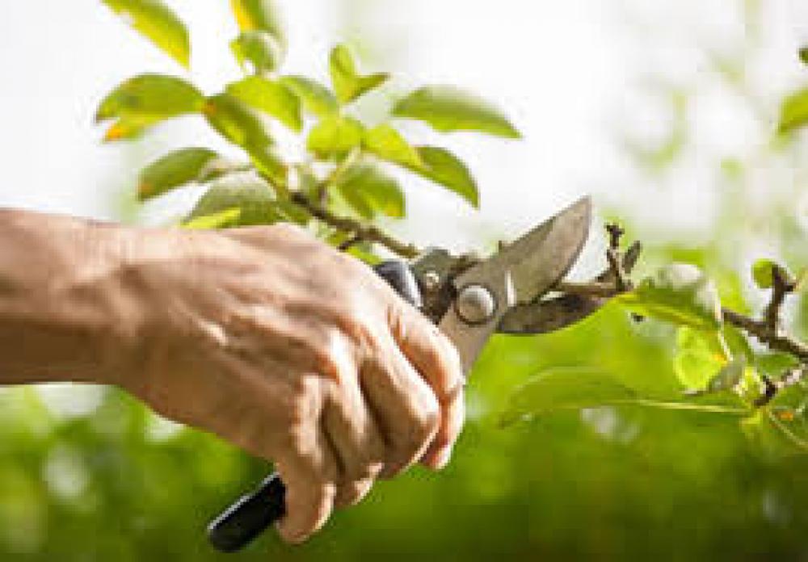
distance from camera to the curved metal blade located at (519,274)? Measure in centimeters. Approx. 86.7 centimeters.
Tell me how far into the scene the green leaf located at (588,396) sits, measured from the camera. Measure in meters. Approx. 0.837 meters.
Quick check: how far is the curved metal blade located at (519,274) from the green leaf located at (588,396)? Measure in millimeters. Approx. 61 millimeters.
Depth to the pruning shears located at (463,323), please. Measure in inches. Approx. 34.3 inches.
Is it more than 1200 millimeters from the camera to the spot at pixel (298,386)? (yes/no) No.
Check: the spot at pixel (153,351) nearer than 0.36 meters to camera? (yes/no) No.
